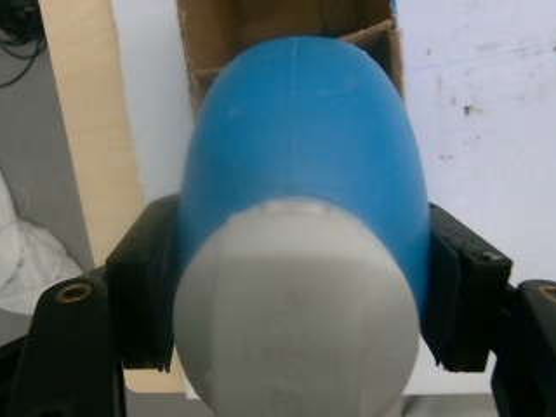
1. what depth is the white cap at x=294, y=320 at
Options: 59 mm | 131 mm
59 mm
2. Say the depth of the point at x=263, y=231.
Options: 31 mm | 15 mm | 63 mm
63 mm
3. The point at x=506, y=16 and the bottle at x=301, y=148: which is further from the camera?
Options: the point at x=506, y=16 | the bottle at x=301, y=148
the point at x=506, y=16
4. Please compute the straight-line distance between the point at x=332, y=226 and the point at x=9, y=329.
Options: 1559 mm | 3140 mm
1559 mm
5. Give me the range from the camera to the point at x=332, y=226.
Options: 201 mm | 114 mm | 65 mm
65 mm
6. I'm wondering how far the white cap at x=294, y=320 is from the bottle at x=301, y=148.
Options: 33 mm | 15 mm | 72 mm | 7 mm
33 mm
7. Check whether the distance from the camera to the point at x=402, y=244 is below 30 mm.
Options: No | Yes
No
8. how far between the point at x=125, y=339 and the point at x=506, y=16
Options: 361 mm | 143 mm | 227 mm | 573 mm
361 mm
